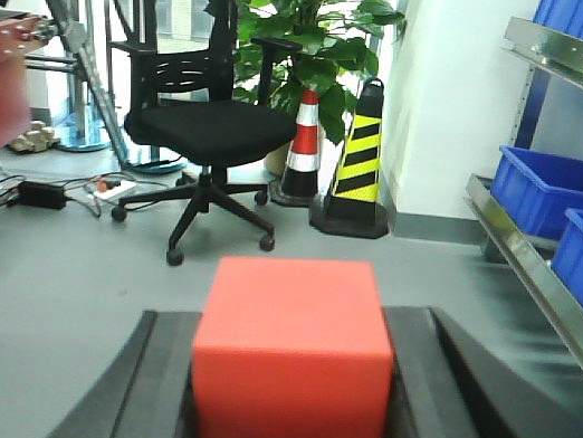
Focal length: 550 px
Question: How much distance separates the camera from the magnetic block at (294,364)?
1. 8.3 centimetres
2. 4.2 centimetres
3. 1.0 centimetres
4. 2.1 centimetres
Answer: 1

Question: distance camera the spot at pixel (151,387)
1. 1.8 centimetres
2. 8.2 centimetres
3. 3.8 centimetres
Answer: 2

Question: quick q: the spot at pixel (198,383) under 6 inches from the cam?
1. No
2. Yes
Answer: 2

